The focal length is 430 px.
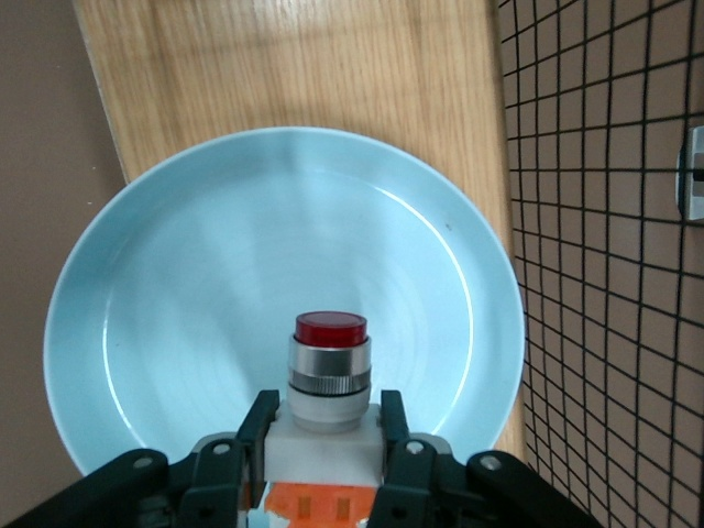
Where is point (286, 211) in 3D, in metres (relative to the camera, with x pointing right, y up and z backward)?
(-0.027, 0.023, -0.169)

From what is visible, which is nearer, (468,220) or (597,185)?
(597,185)

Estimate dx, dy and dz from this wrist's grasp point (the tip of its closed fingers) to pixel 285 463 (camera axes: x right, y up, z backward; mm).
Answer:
(-11, 2, 34)

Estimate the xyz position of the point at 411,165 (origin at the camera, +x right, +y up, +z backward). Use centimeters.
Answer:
(2.1, 3.8, -15.7)

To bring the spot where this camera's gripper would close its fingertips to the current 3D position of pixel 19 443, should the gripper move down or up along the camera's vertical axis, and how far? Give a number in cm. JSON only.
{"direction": "down", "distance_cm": 7.6}

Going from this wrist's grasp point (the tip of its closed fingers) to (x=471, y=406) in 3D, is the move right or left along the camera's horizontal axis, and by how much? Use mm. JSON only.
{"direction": "right", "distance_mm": 63}

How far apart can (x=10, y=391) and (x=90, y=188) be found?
0.17 m

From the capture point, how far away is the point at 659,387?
5.16 inches

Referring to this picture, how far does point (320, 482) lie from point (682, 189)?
131 millimetres

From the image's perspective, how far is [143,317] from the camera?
17.0 cm

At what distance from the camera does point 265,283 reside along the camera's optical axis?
0.576ft

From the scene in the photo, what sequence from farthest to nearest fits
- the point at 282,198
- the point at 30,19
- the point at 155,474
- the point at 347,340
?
the point at 30,19 > the point at 282,198 > the point at 347,340 > the point at 155,474

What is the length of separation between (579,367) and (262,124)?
0.15 m

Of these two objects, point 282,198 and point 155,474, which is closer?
point 155,474

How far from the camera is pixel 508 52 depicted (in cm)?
17.1

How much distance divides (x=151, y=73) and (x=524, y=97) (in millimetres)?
140

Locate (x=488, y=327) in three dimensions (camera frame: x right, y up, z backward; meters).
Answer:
(0.059, -0.026, -0.187)

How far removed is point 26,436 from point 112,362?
0.826ft

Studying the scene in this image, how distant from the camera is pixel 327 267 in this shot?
178 millimetres

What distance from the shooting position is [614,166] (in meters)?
0.13

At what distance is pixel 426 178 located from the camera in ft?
0.53

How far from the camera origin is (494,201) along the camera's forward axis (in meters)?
0.18

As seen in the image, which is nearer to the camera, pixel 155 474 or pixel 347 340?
pixel 155 474

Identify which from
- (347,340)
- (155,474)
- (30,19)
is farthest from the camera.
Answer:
(30,19)

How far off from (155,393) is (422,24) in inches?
7.20

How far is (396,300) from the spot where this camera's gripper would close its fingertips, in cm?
6.0

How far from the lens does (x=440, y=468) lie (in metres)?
0.11
